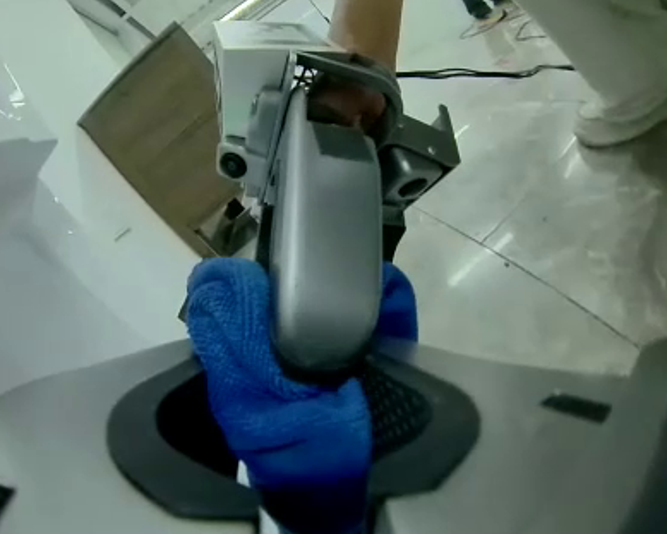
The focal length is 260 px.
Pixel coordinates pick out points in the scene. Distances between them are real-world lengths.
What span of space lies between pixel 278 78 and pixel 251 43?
0.021 meters

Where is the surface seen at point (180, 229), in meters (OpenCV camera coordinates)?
(-0.516, -0.110, 0.777)

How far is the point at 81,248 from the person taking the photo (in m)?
0.132

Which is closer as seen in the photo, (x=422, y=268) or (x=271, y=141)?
(x=271, y=141)

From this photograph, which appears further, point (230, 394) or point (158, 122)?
point (158, 122)

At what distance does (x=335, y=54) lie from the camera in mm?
93

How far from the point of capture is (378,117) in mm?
116

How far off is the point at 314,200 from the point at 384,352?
60 mm

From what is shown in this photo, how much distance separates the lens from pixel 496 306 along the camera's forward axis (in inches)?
11.82

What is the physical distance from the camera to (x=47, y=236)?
0.352 feet

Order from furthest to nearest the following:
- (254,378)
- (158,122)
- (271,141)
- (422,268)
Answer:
(158,122)
(422,268)
(271,141)
(254,378)

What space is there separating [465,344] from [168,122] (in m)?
0.883

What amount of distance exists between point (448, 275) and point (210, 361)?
1.169 ft

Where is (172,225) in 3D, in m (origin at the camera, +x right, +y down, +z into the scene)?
(-0.542, -0.120, 0.761)

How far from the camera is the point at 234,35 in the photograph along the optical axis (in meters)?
0.089

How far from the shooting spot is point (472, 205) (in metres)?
0.421

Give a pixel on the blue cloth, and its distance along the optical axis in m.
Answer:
[249,364], 0.066 m

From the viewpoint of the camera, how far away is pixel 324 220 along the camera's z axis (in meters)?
0.070
